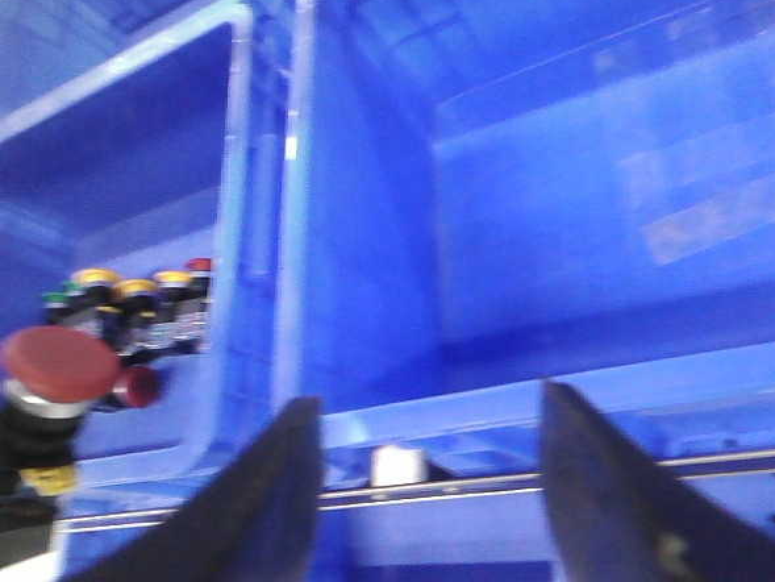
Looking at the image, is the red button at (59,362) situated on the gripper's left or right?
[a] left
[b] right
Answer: a
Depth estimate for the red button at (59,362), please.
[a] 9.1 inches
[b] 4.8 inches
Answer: a
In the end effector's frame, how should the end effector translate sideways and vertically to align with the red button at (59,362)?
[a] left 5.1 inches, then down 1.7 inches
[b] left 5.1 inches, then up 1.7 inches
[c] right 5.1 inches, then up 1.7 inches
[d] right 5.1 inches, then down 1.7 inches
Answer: a
